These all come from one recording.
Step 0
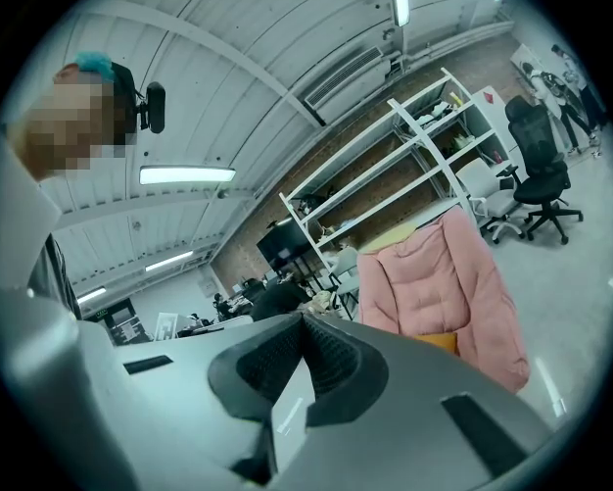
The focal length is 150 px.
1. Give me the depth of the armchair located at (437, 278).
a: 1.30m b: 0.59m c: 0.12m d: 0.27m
b: 0.59m
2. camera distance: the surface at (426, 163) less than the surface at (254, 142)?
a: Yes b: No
a: Yes
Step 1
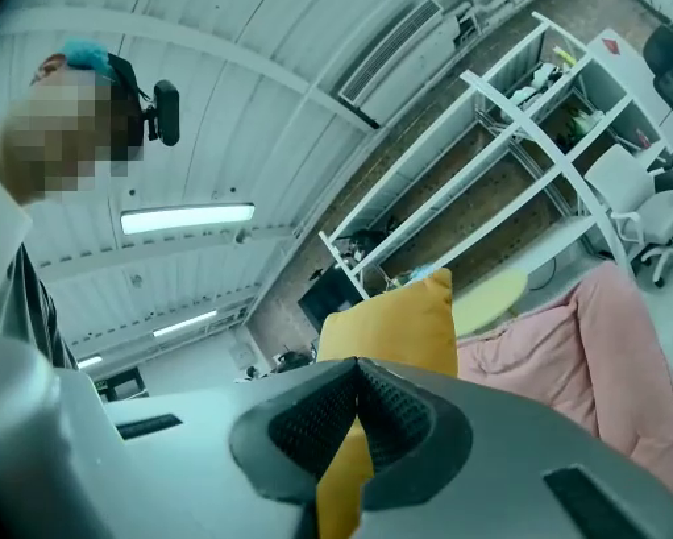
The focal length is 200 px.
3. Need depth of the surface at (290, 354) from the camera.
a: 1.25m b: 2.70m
b: 2.70m
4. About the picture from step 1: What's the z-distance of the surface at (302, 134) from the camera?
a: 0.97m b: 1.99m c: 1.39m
b: 1.99m
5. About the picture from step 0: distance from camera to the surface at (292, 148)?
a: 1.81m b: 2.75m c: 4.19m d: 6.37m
b: 2.75m
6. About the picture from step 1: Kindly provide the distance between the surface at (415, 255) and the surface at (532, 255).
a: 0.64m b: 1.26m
b: 1.26m
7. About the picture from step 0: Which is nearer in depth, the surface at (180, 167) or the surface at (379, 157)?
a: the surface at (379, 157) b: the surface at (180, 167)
b: the surface at (180, 167)
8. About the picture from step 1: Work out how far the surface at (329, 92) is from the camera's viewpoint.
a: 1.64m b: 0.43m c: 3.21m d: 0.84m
a: 1.64m
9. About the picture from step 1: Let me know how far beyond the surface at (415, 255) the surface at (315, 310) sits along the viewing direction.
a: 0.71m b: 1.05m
a: 0.71m
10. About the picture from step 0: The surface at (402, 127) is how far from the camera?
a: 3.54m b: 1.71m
b: 1.71m
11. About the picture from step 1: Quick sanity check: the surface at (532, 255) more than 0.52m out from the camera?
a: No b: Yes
b: Yes
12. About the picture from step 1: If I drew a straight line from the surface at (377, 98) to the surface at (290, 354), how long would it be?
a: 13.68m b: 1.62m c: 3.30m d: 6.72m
c: 3.30m
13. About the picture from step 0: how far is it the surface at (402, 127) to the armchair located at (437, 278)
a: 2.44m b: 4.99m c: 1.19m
a: 2.44m
